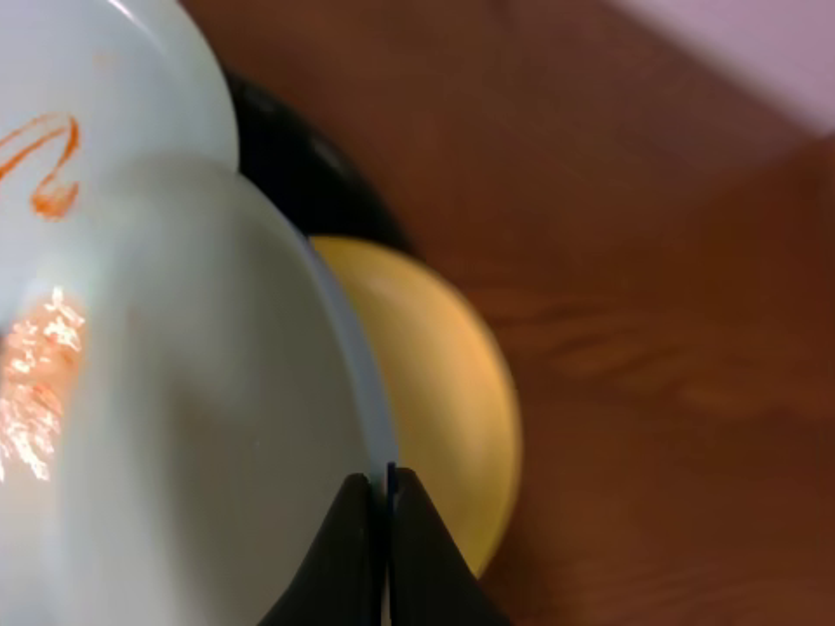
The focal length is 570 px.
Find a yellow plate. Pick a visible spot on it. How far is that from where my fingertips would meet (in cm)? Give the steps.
Where the fingertips would meet: at (364, 518), depth ≈ 9.5 cm
Yellow plate: at (449, 385), depth ≈ 29.8 cm
Forward = object depth - fingertip depth = 29.8 - 9.5 = 20.3 cm
Right of the fingertips ≈ 4.5 cm
Down from the fingertips ≈ 0.4 cm
Straight-line distance = √(forward² + right² + down²) = √(20.3² + 4.5² + 0.4²) = 20.8 cm
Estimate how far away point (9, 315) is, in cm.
23.2
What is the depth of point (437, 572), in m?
0.062
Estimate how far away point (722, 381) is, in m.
0.431
